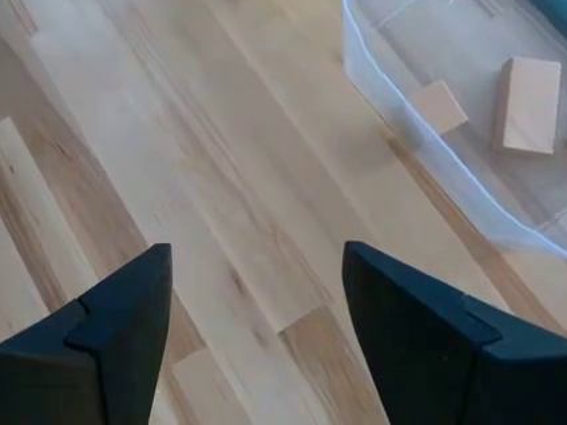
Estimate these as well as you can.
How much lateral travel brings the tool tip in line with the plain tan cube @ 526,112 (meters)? 0.184 m to the right.
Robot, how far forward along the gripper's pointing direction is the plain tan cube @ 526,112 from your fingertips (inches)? ~7.0 in.
